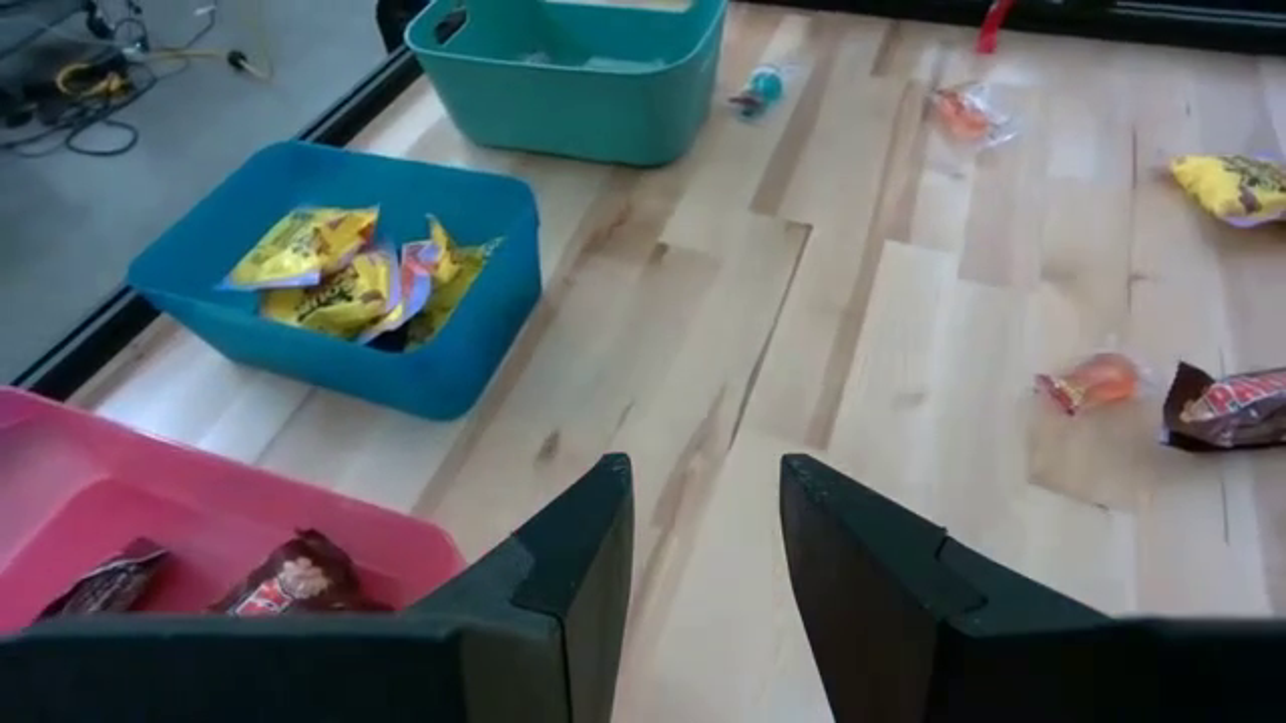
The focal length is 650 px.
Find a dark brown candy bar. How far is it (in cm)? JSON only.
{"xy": [109, 589], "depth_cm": 27.0}
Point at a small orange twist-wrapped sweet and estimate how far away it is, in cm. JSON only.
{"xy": [1100, 382], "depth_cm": 31.3}
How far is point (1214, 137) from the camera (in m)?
0.425
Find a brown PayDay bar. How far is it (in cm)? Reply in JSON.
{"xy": [1226, 412], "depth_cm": 28.0}
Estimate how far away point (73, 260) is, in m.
1.774
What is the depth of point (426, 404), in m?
0.319
